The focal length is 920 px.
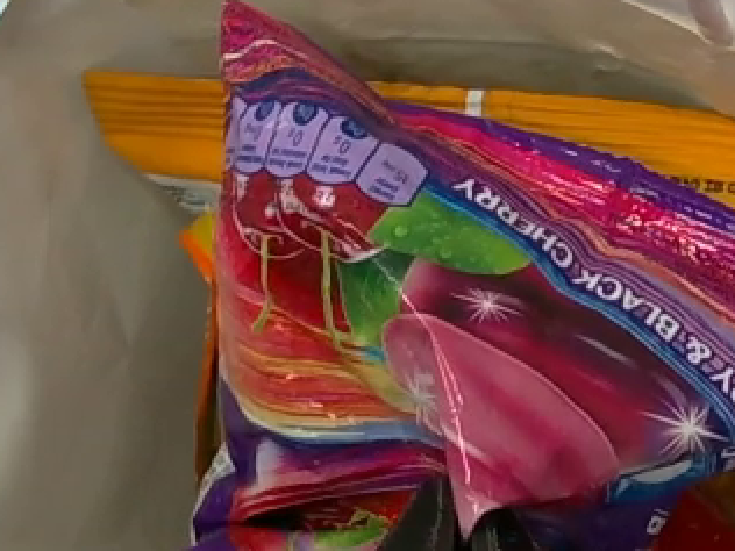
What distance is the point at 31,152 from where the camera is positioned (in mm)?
194

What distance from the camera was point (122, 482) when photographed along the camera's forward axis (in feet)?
0.773

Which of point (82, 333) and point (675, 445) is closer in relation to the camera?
point (675, 445)

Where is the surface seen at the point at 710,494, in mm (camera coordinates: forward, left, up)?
(201, -79, -50)

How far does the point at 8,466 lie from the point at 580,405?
134mm

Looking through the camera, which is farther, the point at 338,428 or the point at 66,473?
the point at 66,473

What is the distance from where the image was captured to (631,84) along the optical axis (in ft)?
0.562

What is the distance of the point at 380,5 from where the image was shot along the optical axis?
0.169 meters

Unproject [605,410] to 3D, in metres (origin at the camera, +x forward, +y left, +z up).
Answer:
(0.125, -0.034, -0.019)

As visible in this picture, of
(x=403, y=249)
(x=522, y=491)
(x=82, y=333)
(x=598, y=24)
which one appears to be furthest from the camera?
(x=82, y=333)

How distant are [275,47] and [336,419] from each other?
0.060 meters

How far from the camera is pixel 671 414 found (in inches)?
4.96

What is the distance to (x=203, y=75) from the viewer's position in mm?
199

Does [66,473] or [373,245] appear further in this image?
[66,473]

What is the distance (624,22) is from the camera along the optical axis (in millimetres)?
155

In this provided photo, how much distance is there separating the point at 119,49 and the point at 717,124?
4.54 inches

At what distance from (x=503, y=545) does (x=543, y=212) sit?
0.053 metres

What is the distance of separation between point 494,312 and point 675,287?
0.029 m

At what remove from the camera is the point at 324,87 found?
147mm

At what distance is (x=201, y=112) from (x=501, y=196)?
0.082 metres

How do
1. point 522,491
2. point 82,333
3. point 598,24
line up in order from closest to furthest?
point 522,491 < point 598,24 < point 82,333

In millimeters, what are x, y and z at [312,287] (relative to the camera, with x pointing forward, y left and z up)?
(141, 8, -2)

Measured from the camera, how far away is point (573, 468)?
0.391 feet
